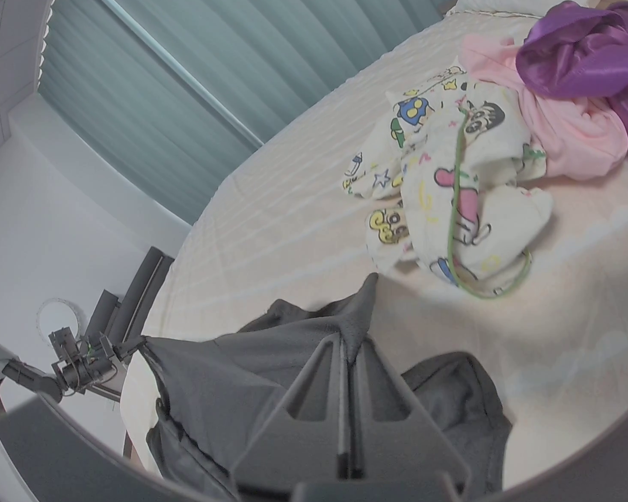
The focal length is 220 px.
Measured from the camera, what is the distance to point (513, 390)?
94 millimetres

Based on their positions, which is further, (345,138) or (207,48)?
(207,48)

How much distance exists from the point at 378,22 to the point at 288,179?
1099mm

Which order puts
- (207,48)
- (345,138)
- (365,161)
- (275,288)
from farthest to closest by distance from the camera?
(207,48), (345,138), (275,288), (365,161)

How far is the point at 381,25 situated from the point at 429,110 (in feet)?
3.932

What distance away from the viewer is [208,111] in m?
1.331

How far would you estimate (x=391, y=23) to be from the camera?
2.467 ft

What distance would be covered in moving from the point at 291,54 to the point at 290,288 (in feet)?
4.421

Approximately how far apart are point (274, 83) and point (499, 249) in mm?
1502

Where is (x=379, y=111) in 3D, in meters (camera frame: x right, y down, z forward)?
(0.137, -0.300, 0.407)

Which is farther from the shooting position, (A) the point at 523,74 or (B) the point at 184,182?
(B) the point at 184,182

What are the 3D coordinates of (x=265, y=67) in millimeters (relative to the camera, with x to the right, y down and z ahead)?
(-324, -1081, 1058)

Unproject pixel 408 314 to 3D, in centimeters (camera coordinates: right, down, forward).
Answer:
(7.7, 5.5, 17.4)

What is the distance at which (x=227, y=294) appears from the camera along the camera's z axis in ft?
1.444

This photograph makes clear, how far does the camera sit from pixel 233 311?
15.22 inches

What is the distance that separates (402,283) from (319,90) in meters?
1.381

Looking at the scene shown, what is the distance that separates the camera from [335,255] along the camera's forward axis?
0.900 ft

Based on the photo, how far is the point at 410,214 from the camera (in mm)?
137

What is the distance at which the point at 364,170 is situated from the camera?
261 mm

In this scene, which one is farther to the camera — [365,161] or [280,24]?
[280,24]

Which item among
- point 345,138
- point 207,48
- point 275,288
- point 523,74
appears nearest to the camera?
point 523,74

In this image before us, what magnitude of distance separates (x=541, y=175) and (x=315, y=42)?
1.364 m

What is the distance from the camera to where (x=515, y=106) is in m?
0.097
